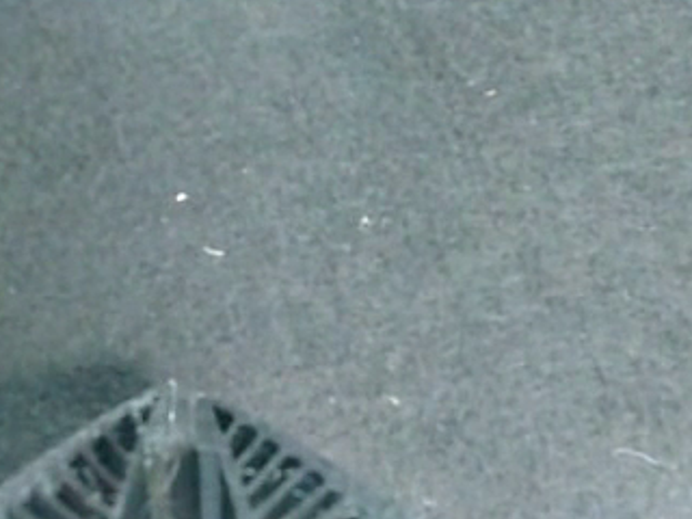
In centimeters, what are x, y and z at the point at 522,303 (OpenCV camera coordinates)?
(2.7, 0.7, 15.3)

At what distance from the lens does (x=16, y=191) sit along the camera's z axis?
0.450 feet

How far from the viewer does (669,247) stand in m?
0.16

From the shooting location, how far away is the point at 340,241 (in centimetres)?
14.7

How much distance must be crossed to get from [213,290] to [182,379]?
14 mm

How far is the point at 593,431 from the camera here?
0.499 ft

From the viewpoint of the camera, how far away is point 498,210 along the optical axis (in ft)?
0.51

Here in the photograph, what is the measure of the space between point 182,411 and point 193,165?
3.7cm

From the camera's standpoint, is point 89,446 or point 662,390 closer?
point 89,446

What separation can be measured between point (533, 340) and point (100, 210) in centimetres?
6.8

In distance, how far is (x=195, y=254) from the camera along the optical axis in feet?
0.47

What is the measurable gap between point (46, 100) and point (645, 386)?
10.1 cm

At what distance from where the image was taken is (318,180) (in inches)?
5.83

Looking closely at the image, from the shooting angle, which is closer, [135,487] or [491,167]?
[135,487]

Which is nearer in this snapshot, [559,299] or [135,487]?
[135,487]

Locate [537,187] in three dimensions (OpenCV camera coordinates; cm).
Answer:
(3.0, -1.1, 15.6)

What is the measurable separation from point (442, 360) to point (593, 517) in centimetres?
3.3

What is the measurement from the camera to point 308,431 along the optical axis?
0.14 meters

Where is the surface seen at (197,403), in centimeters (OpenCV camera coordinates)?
(-2.0, 2.0, 13.2)

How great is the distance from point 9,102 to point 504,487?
93 millimetres

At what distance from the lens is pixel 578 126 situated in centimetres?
16.0
